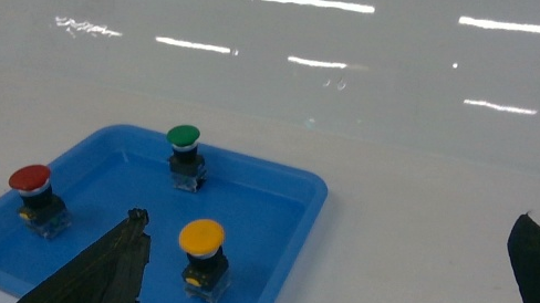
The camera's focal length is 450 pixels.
(1) How much reach is still needed along the approach axis to get level with the red button? Roughly is fine. Don't use digits.
Solution: Eleven inches.
(2) Compute the distance along the gripper's forward axis from the finger tips to the yellow cap at <203, 237>. Roughly is fine. Don't use digits.
Solution: Eight inches.
(3) by how far is the yellow cap at <203, 237> above or below the gripper axis in the wrist cam image
Roughly is fine. Don't use digits.
Solution: Eight inches down.
(4) distance left right from fingers to the red button? Roughly is fine. Don't use digits.
Solution: Ten inches left.
